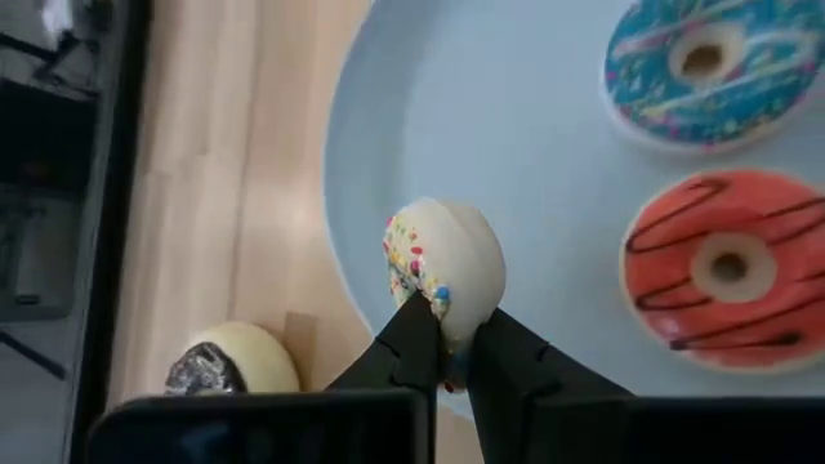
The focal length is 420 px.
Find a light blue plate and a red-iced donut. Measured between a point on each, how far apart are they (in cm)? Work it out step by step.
Light blue plate: at (471, 123), depth: about 15.8 cm
Red-iced donut: at (723, 263), depth: about 9.7 cm
Gap in the image plane: about 7.1 cm
Depth gap = 15.8 - 9.7 = 6.1 cm
Total distance = sqrt(gap in the image plane^2 + depth gap^2) = sqrt(7.1^2 + 6.1^2) = 9.4 cm
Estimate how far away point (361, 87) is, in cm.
18.0
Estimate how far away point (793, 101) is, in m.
0.10
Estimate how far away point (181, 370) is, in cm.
20.5
